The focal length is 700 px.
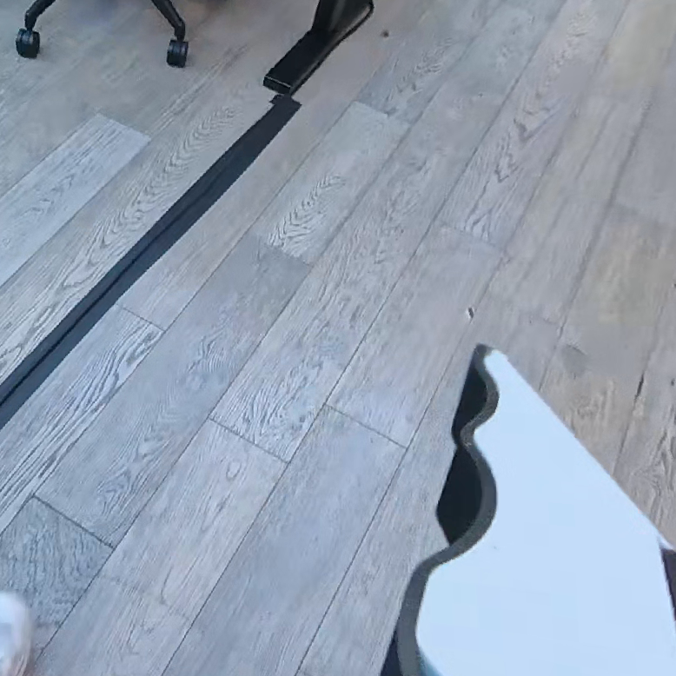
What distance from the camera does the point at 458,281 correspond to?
1.650m

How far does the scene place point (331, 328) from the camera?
1.469 metres

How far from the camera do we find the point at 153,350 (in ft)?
4.291

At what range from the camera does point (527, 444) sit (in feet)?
0.355

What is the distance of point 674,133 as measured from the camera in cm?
220.4

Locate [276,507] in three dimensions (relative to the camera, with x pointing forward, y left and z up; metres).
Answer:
(1.193, 0.114, -0.291)

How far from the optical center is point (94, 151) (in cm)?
159.7

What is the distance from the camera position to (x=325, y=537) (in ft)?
3.886

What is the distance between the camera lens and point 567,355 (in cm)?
159.3

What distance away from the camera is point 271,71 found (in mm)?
1905
